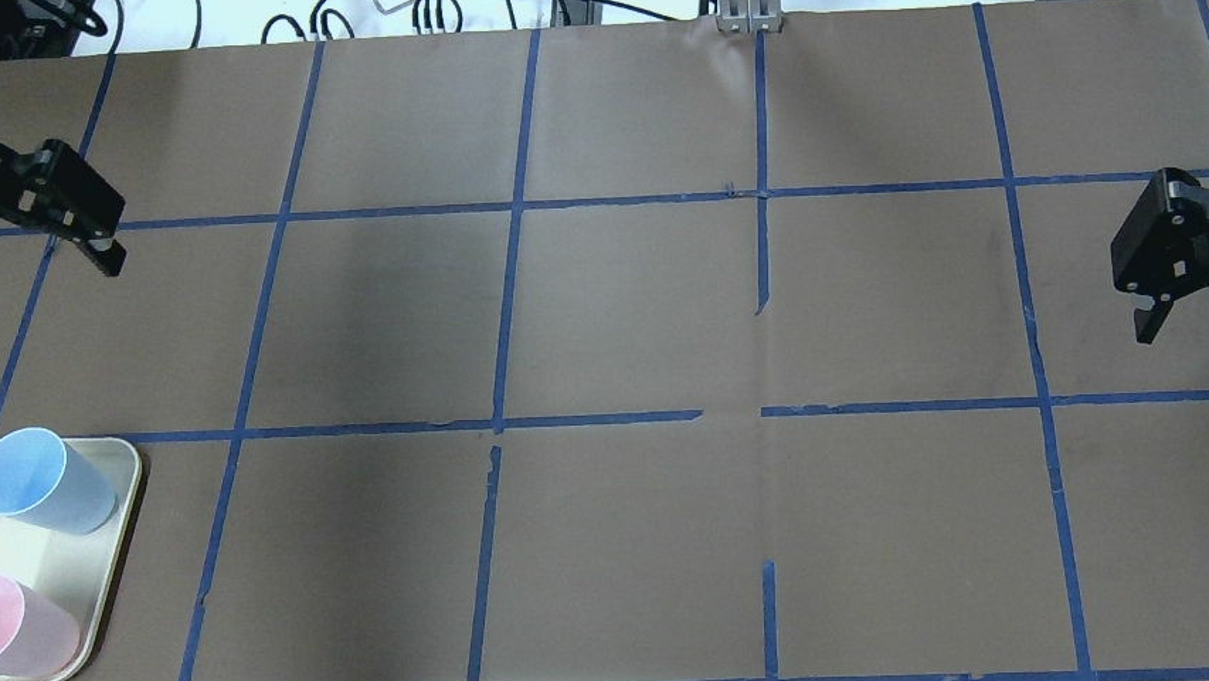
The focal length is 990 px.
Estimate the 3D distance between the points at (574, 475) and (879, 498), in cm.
26.6
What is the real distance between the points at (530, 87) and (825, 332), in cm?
43.5
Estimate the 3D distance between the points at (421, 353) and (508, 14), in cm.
49.7
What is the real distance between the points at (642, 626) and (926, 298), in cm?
39.6
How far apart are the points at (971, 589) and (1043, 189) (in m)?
0.409
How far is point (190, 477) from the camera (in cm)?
89.2
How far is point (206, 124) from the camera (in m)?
1.064
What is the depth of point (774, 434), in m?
0.871
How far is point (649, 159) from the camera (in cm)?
100.4
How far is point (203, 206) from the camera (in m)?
1.017
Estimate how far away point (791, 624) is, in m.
0.803
